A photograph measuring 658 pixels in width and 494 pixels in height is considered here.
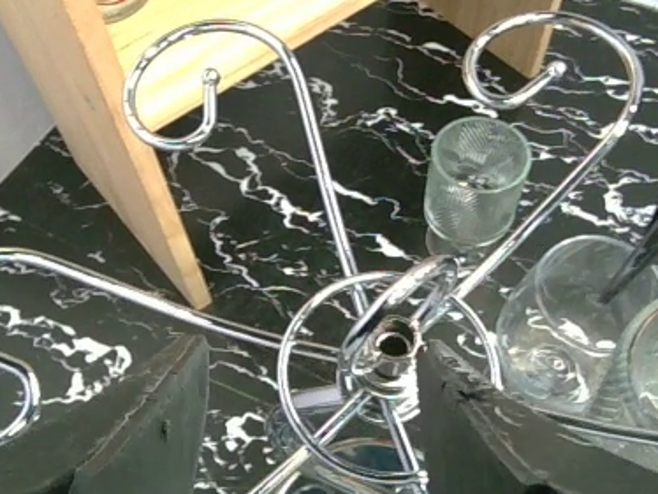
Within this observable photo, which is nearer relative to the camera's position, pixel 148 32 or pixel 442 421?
pixel 442 421

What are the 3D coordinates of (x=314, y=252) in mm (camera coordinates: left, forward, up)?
(13, 573, -5)

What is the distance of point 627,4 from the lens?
2.353 ft

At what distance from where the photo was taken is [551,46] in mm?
691

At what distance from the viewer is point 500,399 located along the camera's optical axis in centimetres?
10.6

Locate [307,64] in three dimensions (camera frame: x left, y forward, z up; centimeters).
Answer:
(2.2, 69.2, 18.3)

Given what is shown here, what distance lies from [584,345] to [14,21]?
0.388m

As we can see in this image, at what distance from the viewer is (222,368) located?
0.521m

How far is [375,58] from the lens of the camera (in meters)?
0.691

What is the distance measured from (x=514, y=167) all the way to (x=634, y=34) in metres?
0.314

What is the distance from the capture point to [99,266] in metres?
0.574

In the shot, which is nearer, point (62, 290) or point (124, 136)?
point (124, 136)

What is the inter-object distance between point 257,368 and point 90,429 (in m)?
0.430

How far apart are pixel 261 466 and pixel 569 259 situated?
0.872 feet

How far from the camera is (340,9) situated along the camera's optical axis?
42.0 centimetres

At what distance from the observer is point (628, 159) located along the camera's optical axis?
0.612 meters

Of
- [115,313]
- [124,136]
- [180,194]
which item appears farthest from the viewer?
[180,194]

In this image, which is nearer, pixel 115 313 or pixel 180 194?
pixel 115 313

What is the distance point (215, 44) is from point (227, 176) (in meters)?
0.228

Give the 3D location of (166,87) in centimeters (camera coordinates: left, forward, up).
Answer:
(9.1, 38.3, 8.9)

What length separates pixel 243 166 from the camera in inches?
24.62

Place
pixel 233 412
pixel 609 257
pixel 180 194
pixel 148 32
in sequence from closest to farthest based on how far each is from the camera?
pixel 609 257
pixel 148 32
pixel 233 412
pixel 180 194

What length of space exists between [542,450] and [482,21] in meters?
0.644
